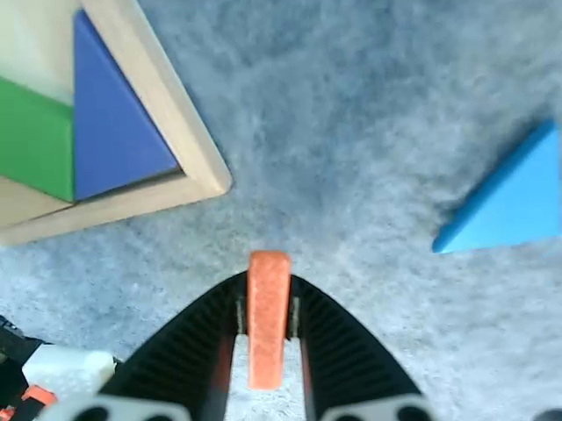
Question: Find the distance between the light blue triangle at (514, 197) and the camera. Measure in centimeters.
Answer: 10.9 cm

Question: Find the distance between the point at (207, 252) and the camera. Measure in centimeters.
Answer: 16.0 cm

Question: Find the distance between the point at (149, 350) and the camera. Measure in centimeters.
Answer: 8.9 cm

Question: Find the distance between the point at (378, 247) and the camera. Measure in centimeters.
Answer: 13.9 cm

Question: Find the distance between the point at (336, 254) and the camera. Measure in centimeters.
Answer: 14.5 cm

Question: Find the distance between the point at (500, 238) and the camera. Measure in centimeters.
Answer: 11.7 cm

